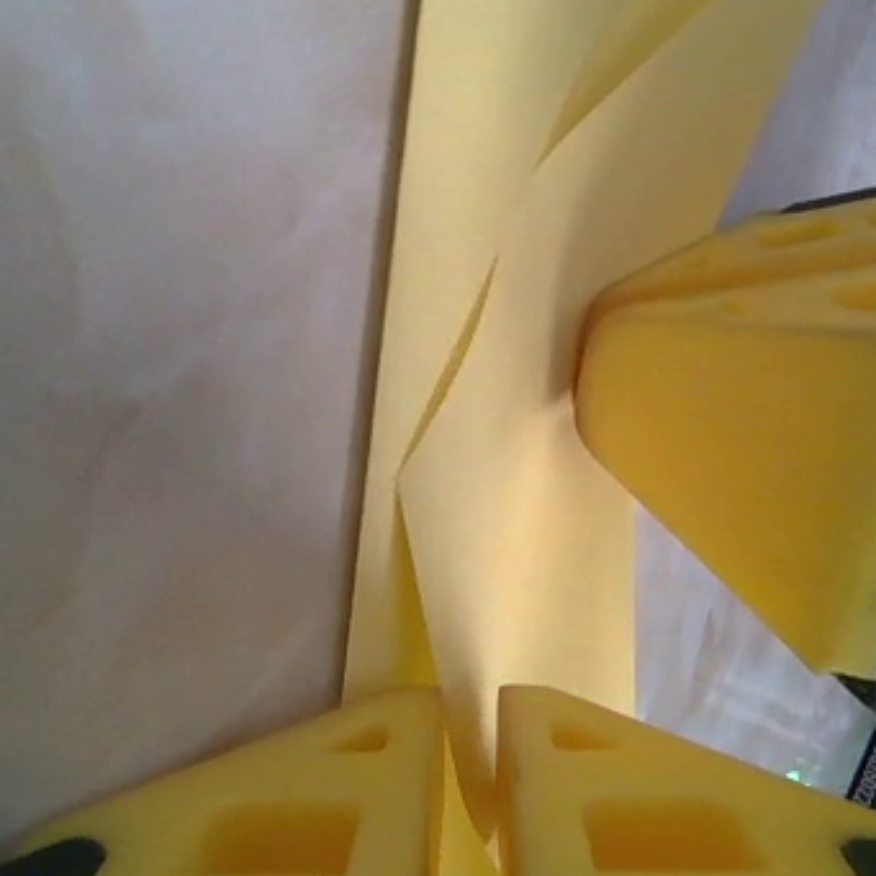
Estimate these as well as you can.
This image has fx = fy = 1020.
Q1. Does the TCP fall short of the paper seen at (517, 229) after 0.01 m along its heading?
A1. yep

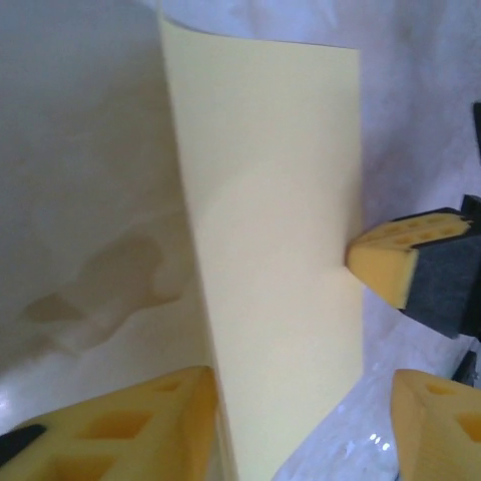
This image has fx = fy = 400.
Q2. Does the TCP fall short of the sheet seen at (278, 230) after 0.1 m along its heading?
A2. nope

